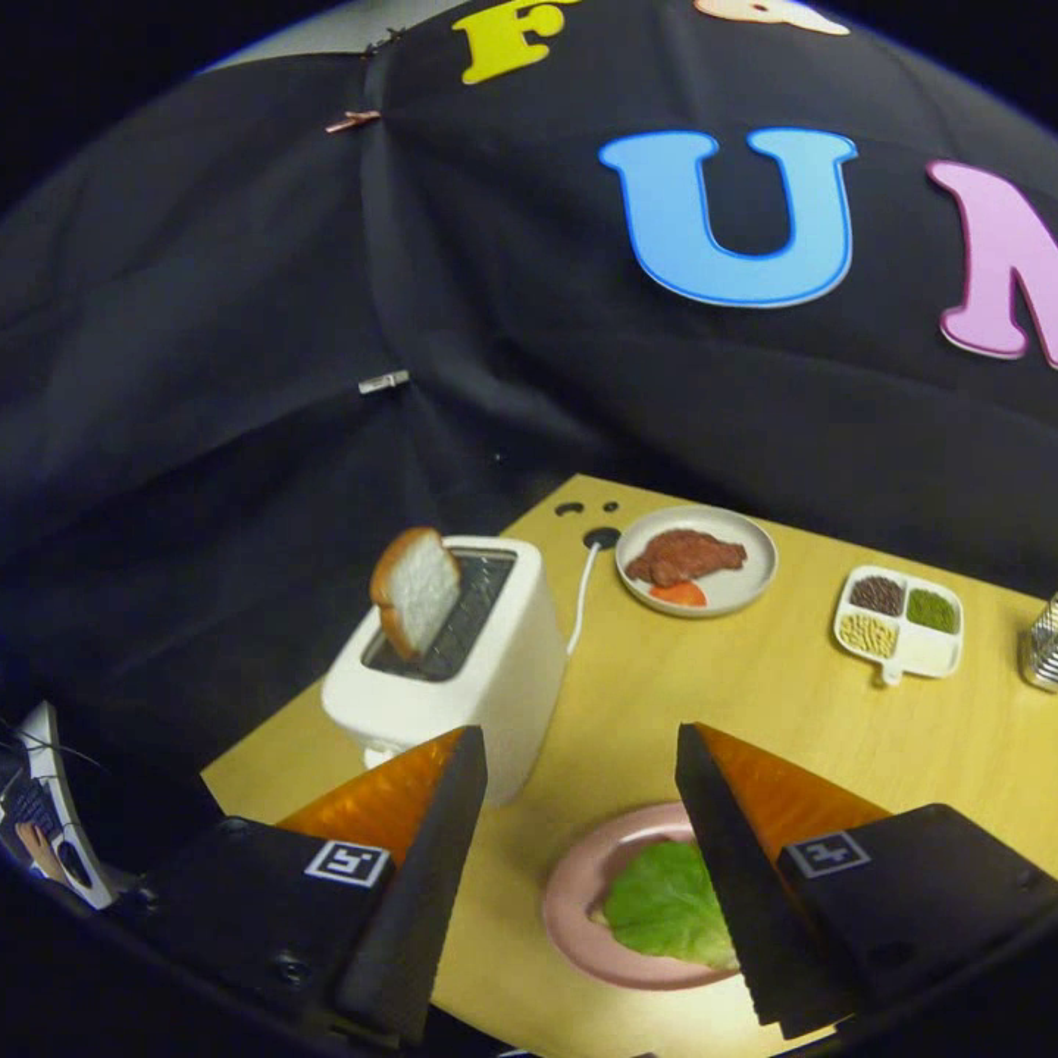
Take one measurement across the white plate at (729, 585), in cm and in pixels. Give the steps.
True size ≈ 20.4 cm
Opposite edges: (616, 561), (776, 561)
Size in pixels = 776 - 616 = 160 px
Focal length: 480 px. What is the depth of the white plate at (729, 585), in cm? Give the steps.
Distance from the camera = focal length * true size / size in pixels = 480 * 20.4 / 160 = 61.2 cm
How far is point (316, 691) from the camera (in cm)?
48.4
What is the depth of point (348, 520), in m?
0.858
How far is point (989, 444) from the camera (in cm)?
43.0
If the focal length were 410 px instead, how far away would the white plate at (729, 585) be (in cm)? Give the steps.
Distance from the camera = focal length * true size / size in pixels = 410 * 20.4 / 160 = 52.3 cm
